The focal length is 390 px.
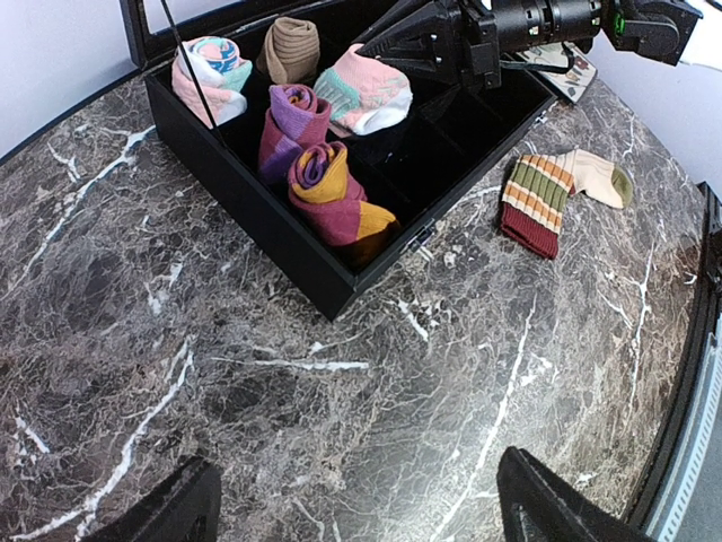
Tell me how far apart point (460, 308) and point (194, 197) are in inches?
9.74

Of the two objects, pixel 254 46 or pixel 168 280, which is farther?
pixel 254 46

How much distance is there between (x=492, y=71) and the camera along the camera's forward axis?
0.796ft

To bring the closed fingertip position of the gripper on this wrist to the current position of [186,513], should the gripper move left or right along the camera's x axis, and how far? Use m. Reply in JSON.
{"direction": "left", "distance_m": 0.040}

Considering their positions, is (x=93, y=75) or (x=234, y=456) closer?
(x=234, y=456)

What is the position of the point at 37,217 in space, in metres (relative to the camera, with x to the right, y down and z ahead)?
(-0.280, -0.049, 0.264)

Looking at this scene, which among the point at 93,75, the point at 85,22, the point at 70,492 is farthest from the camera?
the point at 93,75

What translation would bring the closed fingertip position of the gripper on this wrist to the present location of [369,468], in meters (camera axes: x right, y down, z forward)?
(0.011, 0.089, 0.167)

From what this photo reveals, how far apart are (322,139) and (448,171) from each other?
0.124 meters

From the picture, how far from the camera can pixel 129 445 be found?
22.5 cm

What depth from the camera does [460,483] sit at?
0.267 m

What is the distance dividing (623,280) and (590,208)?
100mm

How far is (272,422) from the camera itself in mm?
257

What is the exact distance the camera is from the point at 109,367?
0.242 metres

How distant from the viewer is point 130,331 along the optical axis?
10.04 inches

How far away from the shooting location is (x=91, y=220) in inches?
10.91

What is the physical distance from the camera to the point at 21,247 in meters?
0.251

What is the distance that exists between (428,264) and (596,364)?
0.212m

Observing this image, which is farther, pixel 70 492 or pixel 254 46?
pixel 254 46

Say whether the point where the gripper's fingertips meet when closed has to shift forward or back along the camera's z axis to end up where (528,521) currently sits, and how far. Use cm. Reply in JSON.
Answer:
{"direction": "back", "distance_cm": 1.8}

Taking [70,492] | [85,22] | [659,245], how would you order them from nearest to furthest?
[70,492], [85,22], [659,245]

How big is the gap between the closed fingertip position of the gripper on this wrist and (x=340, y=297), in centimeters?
16.3

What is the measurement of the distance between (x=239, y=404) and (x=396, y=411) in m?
0.116

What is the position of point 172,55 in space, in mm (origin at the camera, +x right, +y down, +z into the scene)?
(-148, -178, 261)

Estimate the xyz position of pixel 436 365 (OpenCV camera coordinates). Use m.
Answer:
(0.068, 0.074, 0.300)

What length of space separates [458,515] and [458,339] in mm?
147

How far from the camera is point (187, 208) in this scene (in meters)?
0.302
